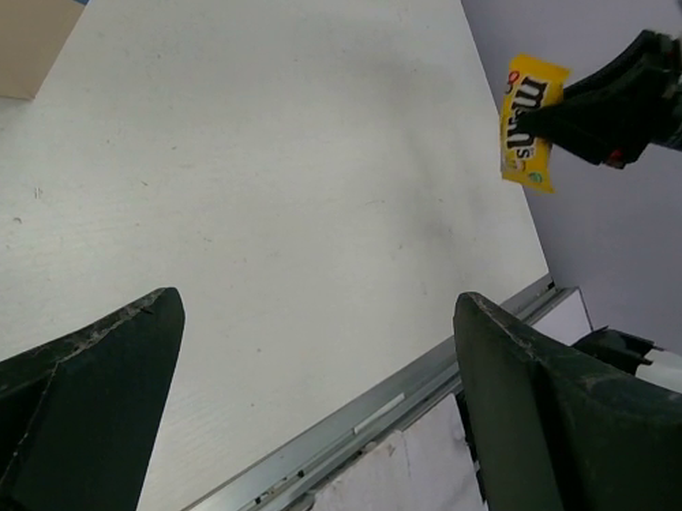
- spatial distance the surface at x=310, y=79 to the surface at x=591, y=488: 0.466 m
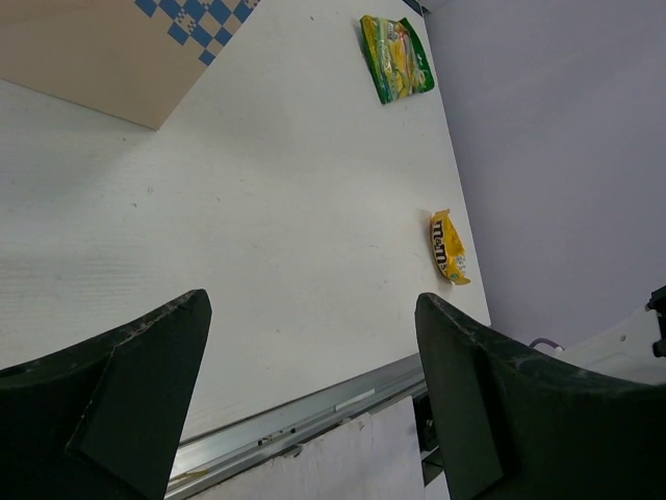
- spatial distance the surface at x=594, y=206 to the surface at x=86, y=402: 0.848 m
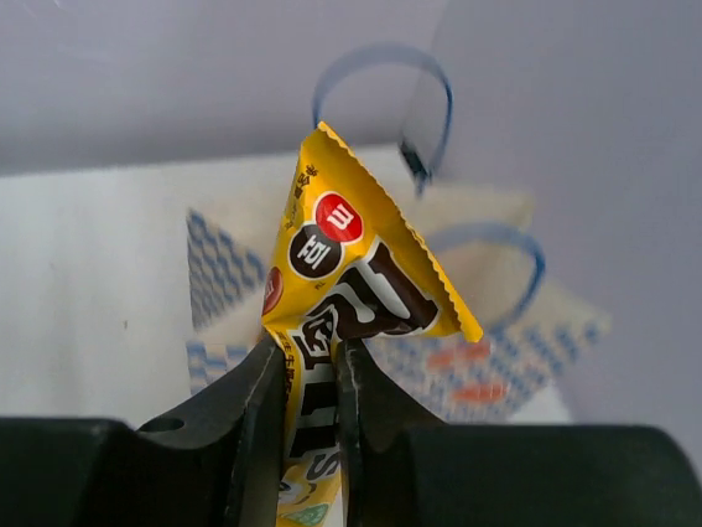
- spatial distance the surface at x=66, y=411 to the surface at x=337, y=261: 0.478 m
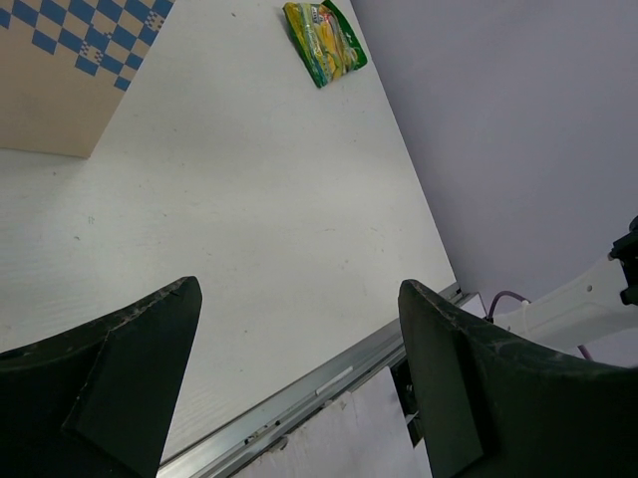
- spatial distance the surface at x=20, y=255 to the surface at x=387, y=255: 0.489 m
